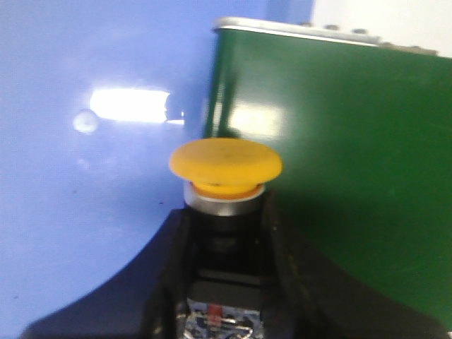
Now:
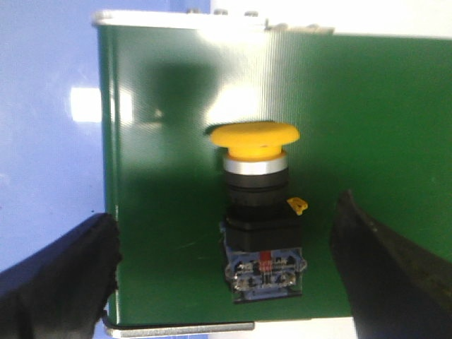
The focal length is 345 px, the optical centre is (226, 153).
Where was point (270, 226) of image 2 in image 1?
moved
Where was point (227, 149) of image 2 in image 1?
moved
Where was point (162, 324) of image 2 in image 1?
hidden
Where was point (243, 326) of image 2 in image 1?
hidden
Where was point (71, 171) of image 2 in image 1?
[148, 165]
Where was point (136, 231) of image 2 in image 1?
hidden
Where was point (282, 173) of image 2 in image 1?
moved
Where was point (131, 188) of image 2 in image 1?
hidden
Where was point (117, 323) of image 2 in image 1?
hidden
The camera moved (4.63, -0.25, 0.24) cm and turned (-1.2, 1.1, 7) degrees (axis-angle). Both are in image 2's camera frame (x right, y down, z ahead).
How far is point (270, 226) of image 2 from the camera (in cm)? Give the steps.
Match in image 1: it moved, so can't triangulate
Estimated depth ≈ 15.2 cm
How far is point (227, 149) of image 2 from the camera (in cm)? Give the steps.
Match in image 1: it moved, so can't triangulate
Estimated depth ≈ 17.3 cm
